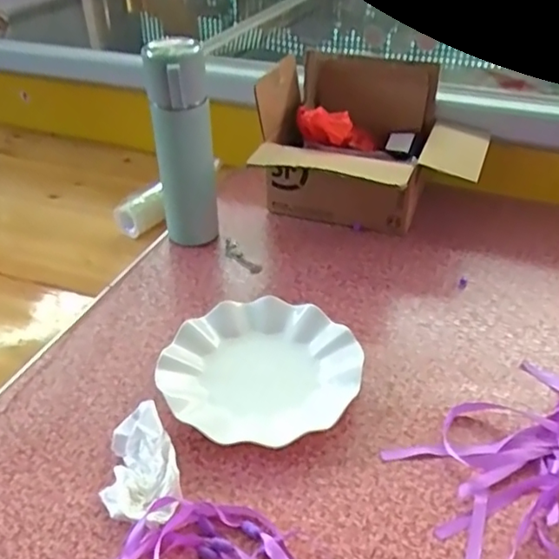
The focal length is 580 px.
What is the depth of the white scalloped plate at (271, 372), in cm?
55.6
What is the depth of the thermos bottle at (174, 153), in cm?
69.1
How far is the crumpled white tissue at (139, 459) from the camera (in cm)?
47.0
